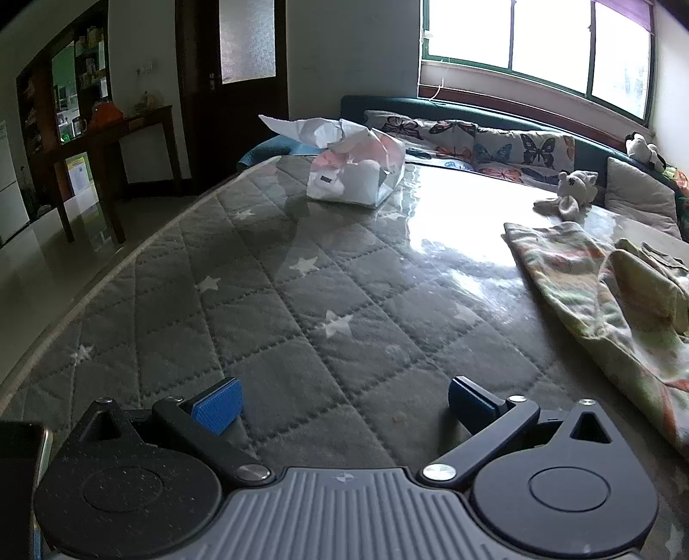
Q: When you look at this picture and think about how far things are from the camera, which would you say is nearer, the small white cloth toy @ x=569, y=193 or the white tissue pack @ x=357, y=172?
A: the white tissue pack
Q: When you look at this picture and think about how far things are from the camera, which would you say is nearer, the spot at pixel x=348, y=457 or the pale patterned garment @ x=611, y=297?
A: the spot at pixel x=348, y=457
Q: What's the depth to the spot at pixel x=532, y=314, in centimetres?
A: about 20.7 centimetres
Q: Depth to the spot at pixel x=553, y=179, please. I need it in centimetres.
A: about 130.6 centimetres
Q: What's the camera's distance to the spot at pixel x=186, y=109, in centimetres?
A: about 182.0 centimetres
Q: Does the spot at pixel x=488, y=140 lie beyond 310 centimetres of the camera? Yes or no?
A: no
